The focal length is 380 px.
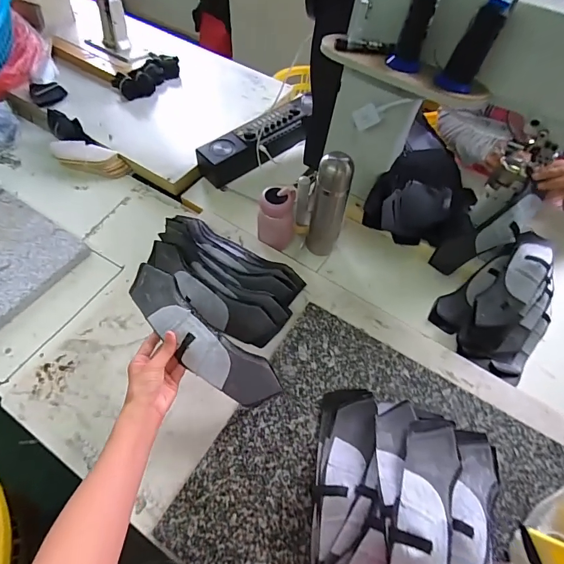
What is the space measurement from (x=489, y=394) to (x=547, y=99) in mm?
517

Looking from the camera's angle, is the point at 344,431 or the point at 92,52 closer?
the point at 344,431

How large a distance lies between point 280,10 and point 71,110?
1.197 m

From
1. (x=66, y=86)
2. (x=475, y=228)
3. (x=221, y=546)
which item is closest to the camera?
(x=221, y=546)

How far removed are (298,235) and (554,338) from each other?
2.012ft

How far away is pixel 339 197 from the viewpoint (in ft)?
2.352

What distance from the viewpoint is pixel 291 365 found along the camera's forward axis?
67.5 cm

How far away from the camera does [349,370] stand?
2.210 feet

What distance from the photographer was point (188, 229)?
2.538 feet

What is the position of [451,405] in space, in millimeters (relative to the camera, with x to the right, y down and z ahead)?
(290, 212, 652)

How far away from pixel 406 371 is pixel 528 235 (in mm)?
431

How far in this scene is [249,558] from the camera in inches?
20.78

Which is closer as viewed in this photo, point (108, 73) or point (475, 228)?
point (475, 228)

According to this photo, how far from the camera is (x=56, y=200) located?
0.918 m

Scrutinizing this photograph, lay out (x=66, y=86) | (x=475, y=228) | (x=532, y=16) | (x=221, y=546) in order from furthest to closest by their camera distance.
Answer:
1. (x=66, y=86)
2. (x=475, y=228)
3. (x=532, y=16)
4. (x=221, y=546)

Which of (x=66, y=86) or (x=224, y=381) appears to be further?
(x=66, y=86)

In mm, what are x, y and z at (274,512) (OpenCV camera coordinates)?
(-11, 338, 557)

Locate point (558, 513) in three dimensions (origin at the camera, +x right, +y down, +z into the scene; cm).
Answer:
(38.4, 32.1, 52.8)

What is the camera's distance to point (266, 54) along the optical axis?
1.935 meters

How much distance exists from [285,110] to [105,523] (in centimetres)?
94.8

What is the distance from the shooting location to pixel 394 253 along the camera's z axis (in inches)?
31.92

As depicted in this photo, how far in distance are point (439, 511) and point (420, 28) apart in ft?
2.286

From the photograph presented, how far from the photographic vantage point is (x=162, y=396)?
52.9 cm
